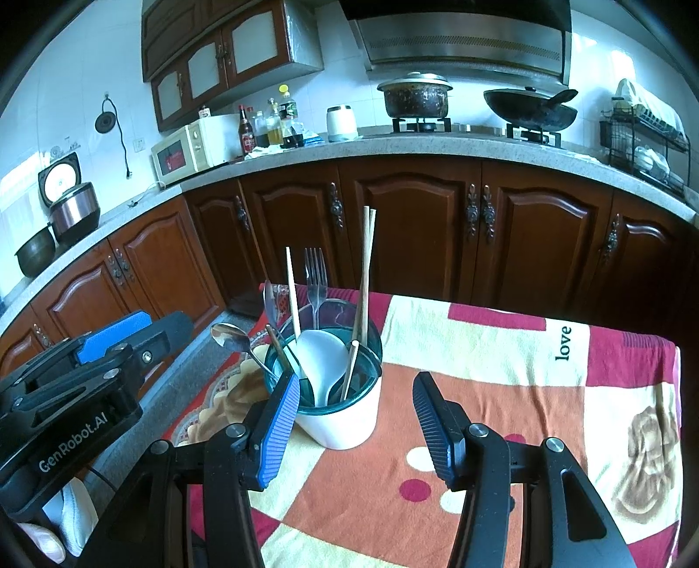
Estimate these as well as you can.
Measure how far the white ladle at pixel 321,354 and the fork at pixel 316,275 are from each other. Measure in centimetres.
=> Approx. 9.0 centimetres.
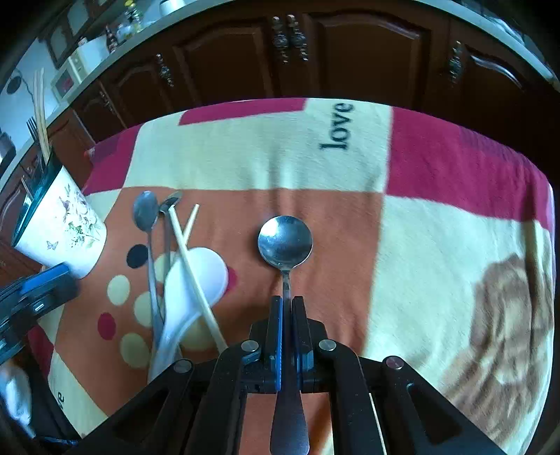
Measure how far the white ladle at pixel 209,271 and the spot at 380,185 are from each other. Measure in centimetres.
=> Approx. 15.6 centimetres.
